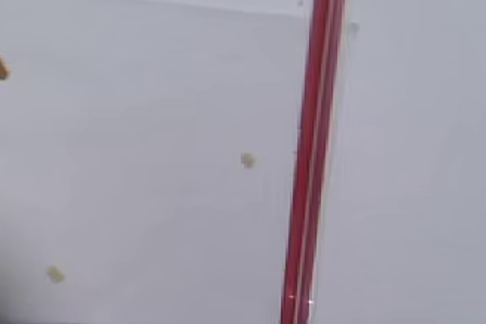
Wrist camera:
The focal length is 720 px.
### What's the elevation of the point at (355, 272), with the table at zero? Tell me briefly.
The point at (355, 272) is 0.0 centimeters above the table.

